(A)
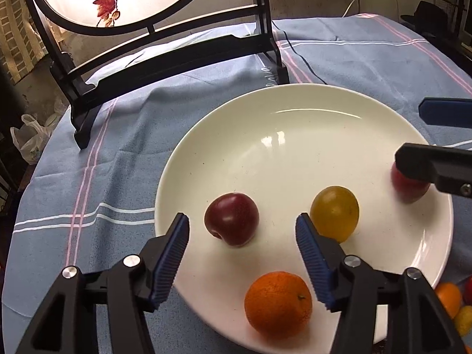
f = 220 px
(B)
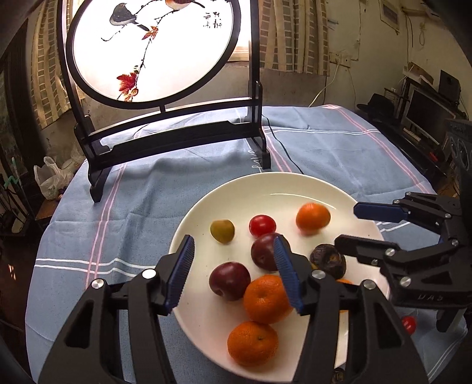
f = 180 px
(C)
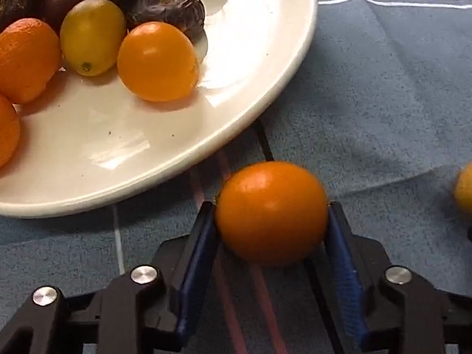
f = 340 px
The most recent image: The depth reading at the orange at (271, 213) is 10 centimeters.
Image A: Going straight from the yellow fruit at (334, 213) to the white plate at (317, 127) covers 12 centimeters.
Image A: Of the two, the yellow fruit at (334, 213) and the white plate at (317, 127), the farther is the white plate.
